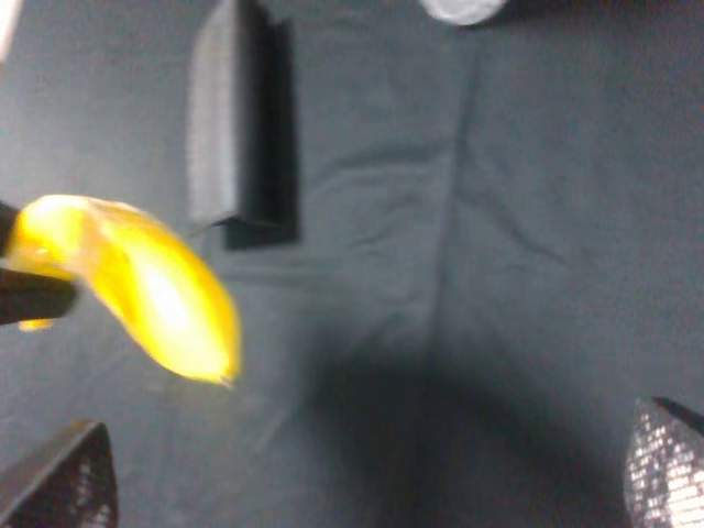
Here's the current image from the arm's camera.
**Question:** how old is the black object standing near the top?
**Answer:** Can't tell its age from a photo.

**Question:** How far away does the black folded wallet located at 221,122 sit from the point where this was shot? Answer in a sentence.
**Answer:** The black folded wallet located at 221,122 appears at a camera distance of 45.3 cm.

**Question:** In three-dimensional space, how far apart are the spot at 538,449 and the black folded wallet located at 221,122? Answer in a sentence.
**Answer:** The spot at 538,449 and the black folded wallet located at 221,122 are 28.7 cm apart.

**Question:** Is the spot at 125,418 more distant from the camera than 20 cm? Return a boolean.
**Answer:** True

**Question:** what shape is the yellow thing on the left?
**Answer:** Curved and elongated, like a banana

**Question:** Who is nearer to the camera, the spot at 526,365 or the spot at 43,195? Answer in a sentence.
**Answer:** Between the spot at 526,365 and the spot at 43,195, the one closer to the camera is the spot at 526,365.

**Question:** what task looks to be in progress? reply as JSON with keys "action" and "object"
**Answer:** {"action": "holding or moving", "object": "yellow banana-like item"}

